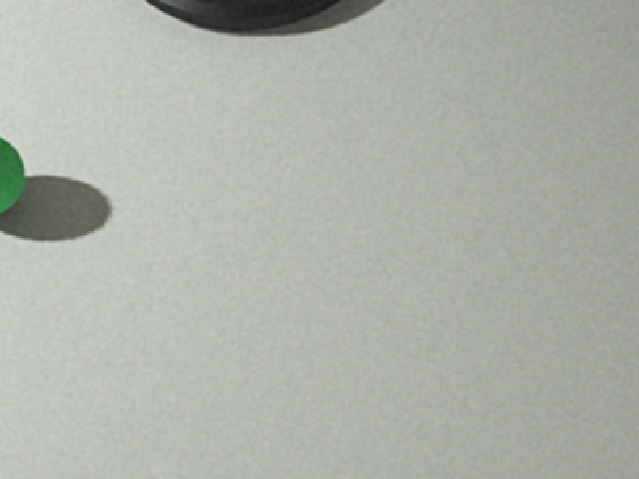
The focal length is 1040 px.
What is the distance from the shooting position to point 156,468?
425mm

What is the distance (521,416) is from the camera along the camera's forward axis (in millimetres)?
439

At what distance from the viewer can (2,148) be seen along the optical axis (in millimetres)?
485

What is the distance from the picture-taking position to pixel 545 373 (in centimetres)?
45.2

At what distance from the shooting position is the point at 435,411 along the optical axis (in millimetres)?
441
